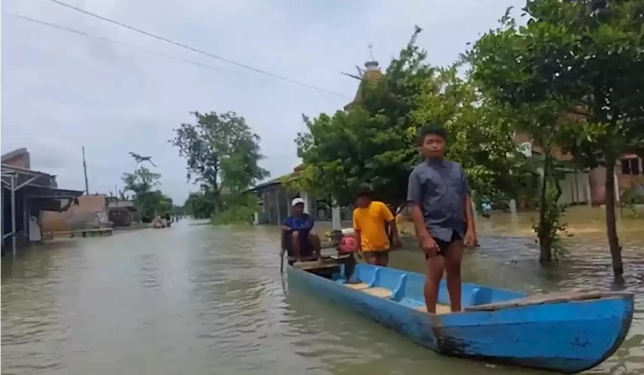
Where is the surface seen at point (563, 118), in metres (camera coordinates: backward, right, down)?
(-9.95, 3.46, -0.99)

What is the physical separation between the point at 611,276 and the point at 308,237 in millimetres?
5243

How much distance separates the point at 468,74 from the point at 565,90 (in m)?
3.71

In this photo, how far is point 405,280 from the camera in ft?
30.2

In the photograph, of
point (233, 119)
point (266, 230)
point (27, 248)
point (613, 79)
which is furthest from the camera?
point (233, 119)

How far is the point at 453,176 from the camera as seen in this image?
642 cm

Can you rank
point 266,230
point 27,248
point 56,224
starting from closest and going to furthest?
point 27,248 → point 266,230 → point 56,224

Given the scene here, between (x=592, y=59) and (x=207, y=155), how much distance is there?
6212 cm

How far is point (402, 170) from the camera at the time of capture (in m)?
17.6

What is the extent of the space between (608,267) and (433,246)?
774 cm

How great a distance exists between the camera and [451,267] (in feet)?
21.2

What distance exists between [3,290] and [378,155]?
9033 millimetres

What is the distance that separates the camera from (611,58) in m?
9.04

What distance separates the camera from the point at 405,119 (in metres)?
18.0

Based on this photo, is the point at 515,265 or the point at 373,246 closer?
the point at 373,246

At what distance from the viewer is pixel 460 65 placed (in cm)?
1459

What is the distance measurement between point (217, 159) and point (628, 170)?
44.4 meters

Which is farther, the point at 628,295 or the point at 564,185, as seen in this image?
the point at 564,185

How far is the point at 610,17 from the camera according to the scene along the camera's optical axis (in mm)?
9578

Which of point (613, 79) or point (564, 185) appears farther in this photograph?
point (564, 185)

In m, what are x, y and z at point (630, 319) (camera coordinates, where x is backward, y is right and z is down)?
(-5.20, 2.31, 0.99)

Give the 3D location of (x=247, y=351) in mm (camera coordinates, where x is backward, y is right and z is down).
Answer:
(-7637, -823, 1809)

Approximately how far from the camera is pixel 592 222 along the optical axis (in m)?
25.3
